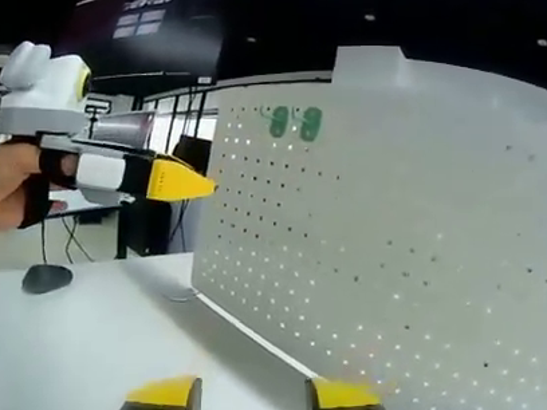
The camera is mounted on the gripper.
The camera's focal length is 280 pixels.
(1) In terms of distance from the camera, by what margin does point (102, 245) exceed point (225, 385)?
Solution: 2153 millimetres
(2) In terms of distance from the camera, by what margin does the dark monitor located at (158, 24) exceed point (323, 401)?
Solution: 507 millimetres
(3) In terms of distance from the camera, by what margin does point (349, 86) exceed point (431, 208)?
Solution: 61 millimetres
